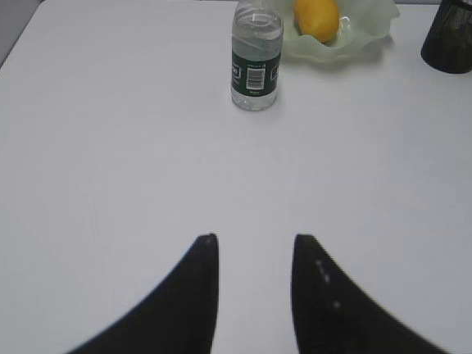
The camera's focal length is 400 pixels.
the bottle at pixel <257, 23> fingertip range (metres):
0.356
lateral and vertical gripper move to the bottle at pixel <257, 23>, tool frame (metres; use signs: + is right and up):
0.008, 0.049
